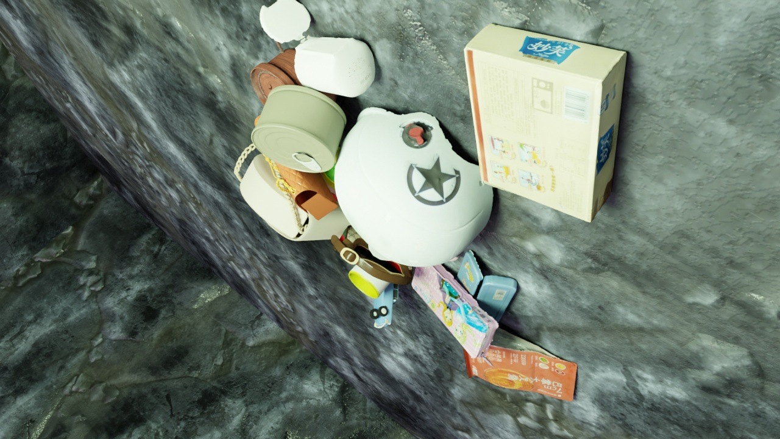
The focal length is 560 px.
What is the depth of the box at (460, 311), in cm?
108.0
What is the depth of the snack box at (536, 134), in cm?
62.7
